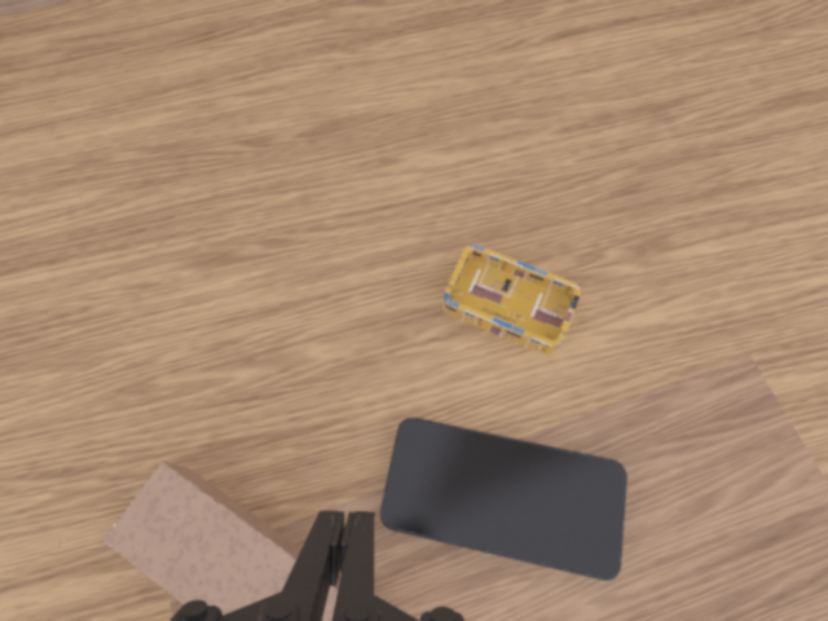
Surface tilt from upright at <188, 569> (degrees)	90
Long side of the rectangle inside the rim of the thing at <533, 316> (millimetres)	84
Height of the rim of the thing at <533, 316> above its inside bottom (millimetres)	16
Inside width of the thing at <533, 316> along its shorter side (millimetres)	46
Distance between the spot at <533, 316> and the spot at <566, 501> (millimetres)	134
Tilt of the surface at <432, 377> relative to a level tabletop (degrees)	0
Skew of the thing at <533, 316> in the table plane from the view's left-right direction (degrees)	24
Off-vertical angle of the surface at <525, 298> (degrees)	90
